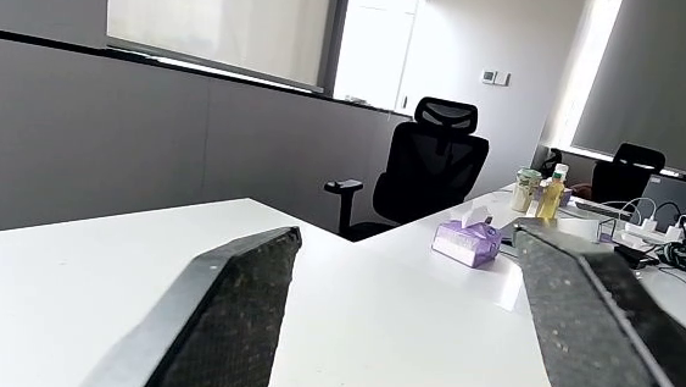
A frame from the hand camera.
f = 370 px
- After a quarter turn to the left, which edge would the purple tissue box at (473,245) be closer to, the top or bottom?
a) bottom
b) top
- b)
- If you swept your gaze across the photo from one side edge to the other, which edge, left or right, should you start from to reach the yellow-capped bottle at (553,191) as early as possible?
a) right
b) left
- a)
